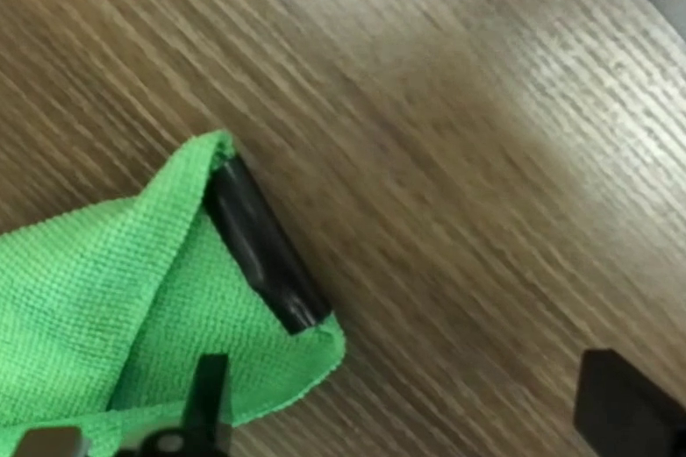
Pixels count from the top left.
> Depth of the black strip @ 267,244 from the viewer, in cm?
17cm
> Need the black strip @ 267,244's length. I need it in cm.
5cm
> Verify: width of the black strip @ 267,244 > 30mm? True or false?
false
